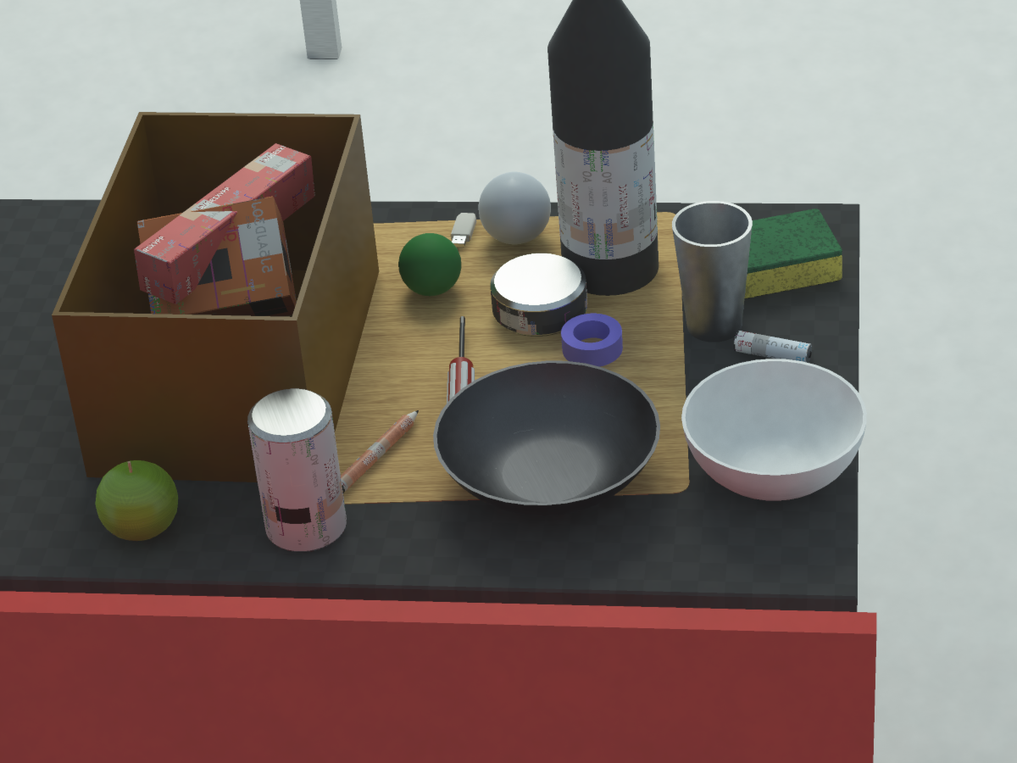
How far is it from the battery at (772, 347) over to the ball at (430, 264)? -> I get 0.32m.
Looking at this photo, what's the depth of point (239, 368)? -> Somewhere near 2.12m.
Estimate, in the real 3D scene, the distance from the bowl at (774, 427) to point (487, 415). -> About 0.24m, straight-line.
